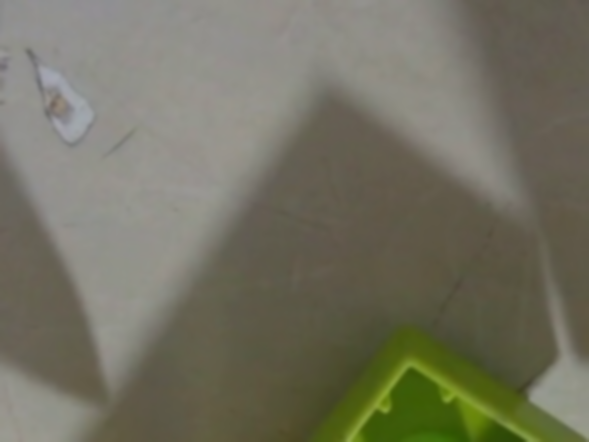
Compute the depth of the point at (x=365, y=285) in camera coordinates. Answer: 9.4 centimetres.
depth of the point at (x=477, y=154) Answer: 8.8 centimetres.
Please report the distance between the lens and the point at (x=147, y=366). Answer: 10.0 centimetres.
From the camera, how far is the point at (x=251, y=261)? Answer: 9.4 centimetres.
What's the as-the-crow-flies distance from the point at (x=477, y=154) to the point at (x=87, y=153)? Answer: 4.9 centimetres.
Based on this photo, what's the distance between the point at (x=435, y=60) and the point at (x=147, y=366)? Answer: 5.6 centimetres.
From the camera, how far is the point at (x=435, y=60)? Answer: 8.5 centimetres.
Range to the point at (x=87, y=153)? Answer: 9.2 centimetres.
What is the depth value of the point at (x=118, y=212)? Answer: 9.4 centimetres.
